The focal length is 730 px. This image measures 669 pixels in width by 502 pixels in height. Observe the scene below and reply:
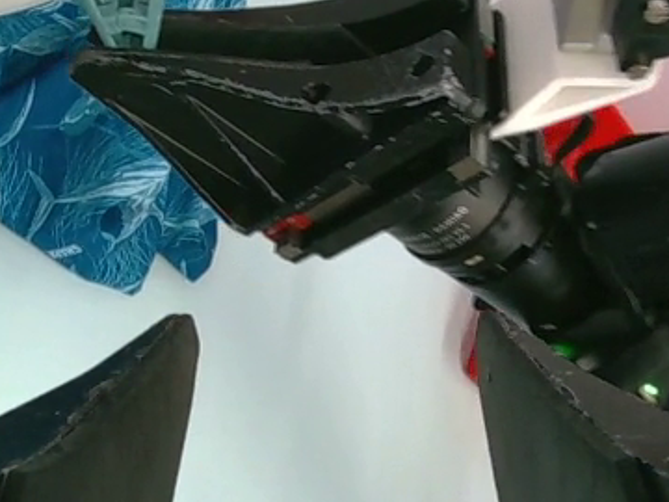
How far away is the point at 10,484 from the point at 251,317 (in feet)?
1.799

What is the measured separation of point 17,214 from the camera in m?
0.486

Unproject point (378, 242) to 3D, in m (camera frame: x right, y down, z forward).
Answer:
(0.039, -0.008, 0.735)

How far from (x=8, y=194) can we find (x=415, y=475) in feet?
1.460

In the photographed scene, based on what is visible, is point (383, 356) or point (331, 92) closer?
point (331, 92)

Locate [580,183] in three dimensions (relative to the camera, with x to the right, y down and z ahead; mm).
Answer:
(86, -24, 261)

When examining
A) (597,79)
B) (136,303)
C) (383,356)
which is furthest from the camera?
(383,356)

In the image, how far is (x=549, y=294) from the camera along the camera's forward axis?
26.8cm

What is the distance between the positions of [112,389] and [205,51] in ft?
0.502

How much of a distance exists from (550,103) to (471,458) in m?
0.611

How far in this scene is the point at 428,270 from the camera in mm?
777

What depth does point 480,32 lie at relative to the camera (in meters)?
0.221

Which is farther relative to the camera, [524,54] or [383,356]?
[383,356]

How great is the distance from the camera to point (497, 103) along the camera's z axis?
0.713 feet

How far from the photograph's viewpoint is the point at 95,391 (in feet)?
0.341

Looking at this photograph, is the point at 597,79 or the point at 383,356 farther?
the point at 383,356

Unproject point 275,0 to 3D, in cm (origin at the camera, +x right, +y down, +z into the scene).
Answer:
(-6.0, -24.1, 70.9)

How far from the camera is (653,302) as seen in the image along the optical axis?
0.251 metres

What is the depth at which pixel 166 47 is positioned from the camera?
0.757ft

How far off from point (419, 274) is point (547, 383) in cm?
66.3

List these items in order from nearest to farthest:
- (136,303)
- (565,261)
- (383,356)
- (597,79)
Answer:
(597,79) → (565,261) → (136,303) → (383,356)

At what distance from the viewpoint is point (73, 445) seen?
8.7 centimetres

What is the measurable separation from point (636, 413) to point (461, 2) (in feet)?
0.534
